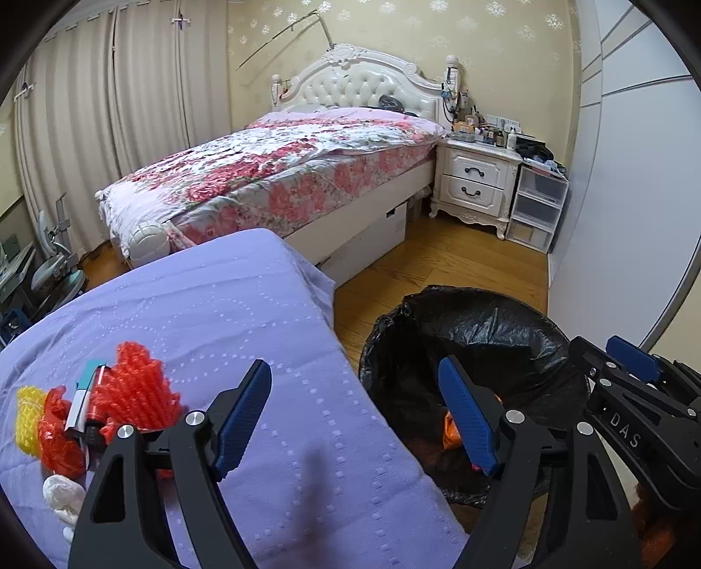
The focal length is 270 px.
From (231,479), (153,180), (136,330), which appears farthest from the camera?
(153,180)

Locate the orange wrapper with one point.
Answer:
(451, 430)

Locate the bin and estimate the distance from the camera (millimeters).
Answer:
(482, 332), 329 millimeters

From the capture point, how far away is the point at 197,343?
7.43 inches

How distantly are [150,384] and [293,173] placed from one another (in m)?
0.715

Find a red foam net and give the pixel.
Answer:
[135,389]

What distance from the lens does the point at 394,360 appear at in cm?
31.7

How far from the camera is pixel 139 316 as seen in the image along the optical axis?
214mm

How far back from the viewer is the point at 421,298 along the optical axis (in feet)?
1.079

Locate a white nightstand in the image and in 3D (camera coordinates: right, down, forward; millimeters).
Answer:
(475, 184), at (746, -677, 1441)

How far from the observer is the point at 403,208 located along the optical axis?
1.397 meters

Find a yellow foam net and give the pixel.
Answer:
(29, 420)

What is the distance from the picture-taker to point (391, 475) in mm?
117

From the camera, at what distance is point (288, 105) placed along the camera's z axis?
7.130ft

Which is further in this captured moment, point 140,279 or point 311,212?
point 311,212

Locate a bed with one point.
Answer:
(280,174)

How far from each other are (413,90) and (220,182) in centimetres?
179.4

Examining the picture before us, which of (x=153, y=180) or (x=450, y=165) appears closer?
(x=153, y=180)

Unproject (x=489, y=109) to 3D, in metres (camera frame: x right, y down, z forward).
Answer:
(0.974, -1.328, 1.411)

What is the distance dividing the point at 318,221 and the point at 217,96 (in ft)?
8.945

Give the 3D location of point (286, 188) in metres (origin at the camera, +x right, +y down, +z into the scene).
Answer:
(-0.189, -0.293, 0.692)

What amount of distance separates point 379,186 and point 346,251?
0.326m

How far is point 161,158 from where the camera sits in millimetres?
1947
